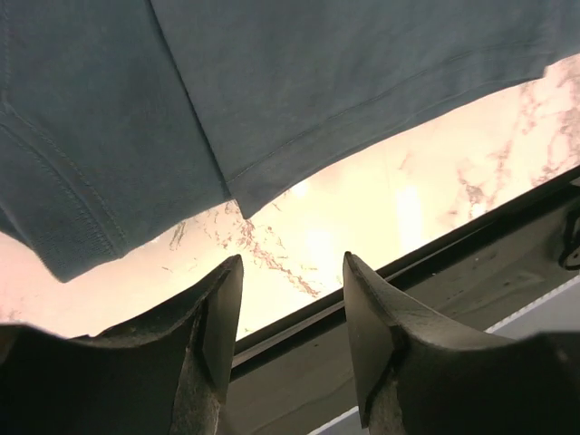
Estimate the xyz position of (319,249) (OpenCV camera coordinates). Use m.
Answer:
(0.016, 0.020, 0.238)

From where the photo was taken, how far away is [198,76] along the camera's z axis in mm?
159

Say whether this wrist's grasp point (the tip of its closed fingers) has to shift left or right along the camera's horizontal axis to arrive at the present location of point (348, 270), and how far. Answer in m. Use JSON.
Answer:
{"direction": "right", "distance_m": 0.021}

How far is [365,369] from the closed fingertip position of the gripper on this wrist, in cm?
5.8

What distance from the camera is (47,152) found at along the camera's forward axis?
5.62 inches

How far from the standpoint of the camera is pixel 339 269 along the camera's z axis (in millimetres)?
254

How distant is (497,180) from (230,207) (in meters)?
0.207

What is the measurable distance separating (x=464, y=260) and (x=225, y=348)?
253mm

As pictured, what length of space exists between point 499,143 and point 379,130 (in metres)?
0.115

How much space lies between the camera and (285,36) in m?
0.166

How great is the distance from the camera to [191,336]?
77mm

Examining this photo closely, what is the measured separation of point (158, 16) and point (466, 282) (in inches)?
12.01

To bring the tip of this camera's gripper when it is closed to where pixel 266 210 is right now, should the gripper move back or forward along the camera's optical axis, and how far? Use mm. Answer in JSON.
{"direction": "forward", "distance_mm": 61}

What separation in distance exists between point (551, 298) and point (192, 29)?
0.442m

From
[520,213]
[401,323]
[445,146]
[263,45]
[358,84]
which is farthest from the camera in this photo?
[520,213]

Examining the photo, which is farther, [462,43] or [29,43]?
[462,43]

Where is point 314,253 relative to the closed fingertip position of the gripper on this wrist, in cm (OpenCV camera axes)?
(1.5, 0.4, 8.9)

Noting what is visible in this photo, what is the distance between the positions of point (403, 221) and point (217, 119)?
15.3cm

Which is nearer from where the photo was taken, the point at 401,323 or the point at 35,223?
the point at 401,323

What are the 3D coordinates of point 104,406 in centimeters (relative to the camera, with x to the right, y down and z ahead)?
(-2.7, 2.6, 4.9)

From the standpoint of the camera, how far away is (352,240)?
0.246m

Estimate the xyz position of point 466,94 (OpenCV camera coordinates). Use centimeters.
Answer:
(10.3, -7.5, 21.2)

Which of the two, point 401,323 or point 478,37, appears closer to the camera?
point 401,323

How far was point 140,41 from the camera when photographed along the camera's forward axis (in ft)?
0.476

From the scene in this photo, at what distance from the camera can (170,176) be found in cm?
16.6

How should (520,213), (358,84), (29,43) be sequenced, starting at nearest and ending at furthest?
1. (29,43)
2. (358,84)
3. (520,213)

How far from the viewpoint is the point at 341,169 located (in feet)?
0.708
